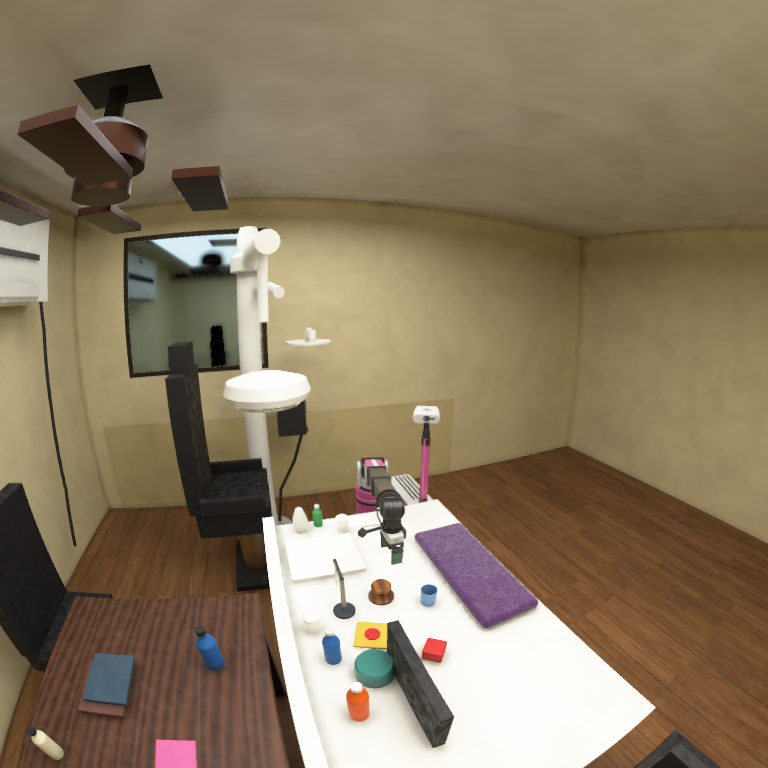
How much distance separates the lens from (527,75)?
108.5 centimetres

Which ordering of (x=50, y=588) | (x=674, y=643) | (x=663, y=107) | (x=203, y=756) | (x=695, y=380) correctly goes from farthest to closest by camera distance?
(x=695, y=380)
(x=674, y=643)
(x=50, y=588)
(x=663, y=107)
(x=203, y=756)

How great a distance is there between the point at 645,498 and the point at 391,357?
3.22m

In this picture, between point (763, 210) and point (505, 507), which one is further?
point (505, 507)

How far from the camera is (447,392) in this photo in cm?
399.1

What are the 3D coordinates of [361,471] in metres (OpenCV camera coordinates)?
(-0.139, 0.540, 2.237)

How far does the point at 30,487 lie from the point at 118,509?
4.796 feet

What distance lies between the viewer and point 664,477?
3.29 meters

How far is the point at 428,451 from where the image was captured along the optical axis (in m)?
2.14

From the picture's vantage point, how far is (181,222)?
2754 mm

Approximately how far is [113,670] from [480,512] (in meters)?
3.19

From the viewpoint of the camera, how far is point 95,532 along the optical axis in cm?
254.3

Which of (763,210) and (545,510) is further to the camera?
(545,510)

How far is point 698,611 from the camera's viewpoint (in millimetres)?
1584

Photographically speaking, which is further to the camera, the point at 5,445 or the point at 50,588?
the point at 5,445

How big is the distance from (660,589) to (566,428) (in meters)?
3.05

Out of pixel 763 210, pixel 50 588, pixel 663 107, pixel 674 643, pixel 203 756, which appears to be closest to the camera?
pixel 203 756

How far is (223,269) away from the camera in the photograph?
298.0cm

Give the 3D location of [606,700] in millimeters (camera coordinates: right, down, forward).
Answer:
(729, 1037, 732)

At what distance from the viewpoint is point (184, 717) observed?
0.68 meters

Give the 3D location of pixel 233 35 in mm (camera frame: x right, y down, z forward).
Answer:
(-533, -1235, 813)

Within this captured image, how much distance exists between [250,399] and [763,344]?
4195 mm

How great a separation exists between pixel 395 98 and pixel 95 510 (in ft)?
13.27
